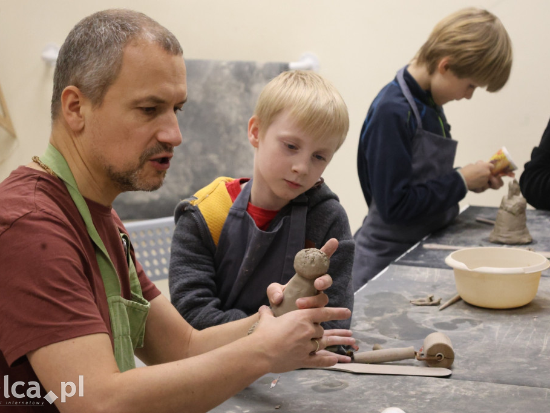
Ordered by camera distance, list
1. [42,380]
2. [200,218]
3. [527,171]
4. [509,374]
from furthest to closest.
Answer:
1. [527,171]
2. [200,218]
3. [509,374]
4. [42,380]

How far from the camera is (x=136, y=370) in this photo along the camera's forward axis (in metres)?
0.98

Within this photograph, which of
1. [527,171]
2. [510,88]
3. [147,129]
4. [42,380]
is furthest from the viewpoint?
[510,88]

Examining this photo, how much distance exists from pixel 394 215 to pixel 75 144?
1.54m

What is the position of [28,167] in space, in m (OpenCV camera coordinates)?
(-0.44, -0.07, 1.10)

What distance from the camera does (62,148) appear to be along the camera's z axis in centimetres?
115

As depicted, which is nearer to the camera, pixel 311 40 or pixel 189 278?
pixel 189 278

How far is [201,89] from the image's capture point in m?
3.45

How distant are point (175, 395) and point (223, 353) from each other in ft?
0.35

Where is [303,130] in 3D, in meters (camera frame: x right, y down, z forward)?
(0.07, -0.19, 1.55)

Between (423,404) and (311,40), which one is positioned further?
(311,40)

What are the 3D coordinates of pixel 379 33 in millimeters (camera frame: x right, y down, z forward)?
(607, -1002, 3590)

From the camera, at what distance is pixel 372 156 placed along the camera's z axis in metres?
2.38

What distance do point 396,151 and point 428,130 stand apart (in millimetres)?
235

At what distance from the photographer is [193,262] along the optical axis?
1581mm

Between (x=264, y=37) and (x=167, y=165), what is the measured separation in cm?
264

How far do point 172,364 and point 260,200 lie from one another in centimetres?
70

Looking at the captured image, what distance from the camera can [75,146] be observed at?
1.14 meters

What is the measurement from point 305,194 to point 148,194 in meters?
2.08

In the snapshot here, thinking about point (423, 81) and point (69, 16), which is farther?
point (69, 16)

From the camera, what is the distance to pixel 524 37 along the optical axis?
3.41 meters

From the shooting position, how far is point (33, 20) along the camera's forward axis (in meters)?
3.62

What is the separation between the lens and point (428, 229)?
2600 mm
